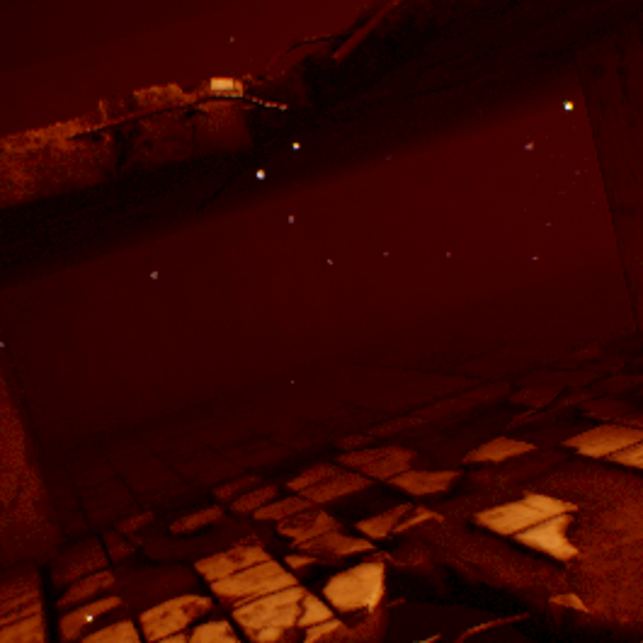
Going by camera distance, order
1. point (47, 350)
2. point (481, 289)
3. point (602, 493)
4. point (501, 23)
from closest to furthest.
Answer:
point (501, 23)
point (602, 493)
point (47, 350)
point (481, 289)

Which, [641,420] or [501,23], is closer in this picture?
[501,23]

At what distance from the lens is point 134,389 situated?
12016 millimetres

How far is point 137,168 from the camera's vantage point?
155 inches

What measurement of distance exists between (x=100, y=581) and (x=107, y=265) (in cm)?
684

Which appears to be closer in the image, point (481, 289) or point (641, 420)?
point (641, 420)

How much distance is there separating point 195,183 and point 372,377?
511 cm

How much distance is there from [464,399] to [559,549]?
375 cm

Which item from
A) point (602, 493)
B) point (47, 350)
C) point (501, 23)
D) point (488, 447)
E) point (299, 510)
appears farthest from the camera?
point (47, 350)

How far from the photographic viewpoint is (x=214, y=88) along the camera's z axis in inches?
169

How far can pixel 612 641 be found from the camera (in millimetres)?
4006

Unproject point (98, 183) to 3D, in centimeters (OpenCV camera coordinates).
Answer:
(-111, -67, 377)

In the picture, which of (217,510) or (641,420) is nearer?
(641,420)

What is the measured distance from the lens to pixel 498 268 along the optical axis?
570 inches

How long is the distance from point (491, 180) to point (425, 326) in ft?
9.45

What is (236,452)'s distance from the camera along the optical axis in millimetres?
8537

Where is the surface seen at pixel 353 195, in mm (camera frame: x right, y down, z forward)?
(370, -1990, 13455)

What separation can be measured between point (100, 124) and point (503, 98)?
5.12m

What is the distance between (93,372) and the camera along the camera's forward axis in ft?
38.6

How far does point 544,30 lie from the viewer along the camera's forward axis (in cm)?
489

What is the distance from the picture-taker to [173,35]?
12.3 m

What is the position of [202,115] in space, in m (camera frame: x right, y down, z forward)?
(-0.60, -0.97, 3.81)

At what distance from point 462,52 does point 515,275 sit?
10.5m
